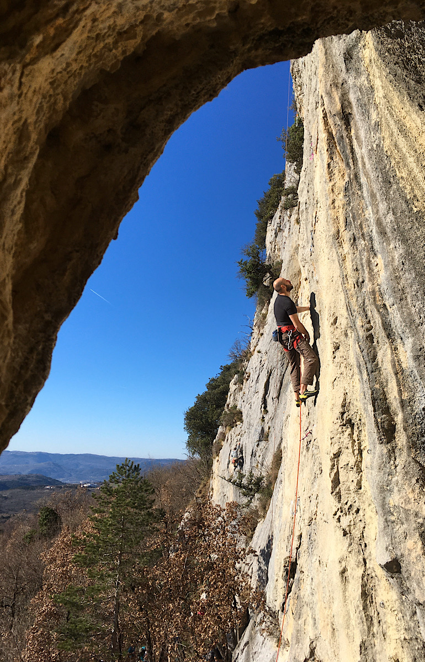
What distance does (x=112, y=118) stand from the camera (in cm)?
227

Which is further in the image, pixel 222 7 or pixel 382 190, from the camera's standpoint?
pixel 382 190

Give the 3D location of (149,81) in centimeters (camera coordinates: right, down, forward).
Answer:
(-44, -174, 230)

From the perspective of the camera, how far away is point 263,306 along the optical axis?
66.4ft

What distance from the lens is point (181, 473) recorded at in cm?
3631

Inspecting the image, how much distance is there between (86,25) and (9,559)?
3499 cm

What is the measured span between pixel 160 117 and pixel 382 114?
301 cm

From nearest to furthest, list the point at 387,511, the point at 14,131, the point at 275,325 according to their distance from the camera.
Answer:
the point at 14,131, the point at 387,511, the point at 275,325

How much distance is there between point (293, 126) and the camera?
16.1 m

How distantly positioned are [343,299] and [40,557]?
27.4 meters

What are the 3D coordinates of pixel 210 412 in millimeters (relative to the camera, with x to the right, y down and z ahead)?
(-176, 7426, 30234)

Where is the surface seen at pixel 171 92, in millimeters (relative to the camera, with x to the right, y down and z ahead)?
(-297, -1750, 2430)

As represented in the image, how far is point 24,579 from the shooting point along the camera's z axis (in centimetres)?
2505

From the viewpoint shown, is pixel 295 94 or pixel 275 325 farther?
pixel 275 325

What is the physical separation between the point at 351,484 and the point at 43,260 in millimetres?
4847

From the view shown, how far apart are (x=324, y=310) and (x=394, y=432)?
300cm

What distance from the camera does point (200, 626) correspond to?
8984 millimetres

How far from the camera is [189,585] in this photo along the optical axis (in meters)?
10.7

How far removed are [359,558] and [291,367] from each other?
4.26 m

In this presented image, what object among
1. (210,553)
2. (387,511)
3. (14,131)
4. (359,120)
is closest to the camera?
(14,131)

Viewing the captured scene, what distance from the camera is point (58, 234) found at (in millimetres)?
2219

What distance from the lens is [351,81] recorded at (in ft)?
15.0

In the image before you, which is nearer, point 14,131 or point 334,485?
point 14,131
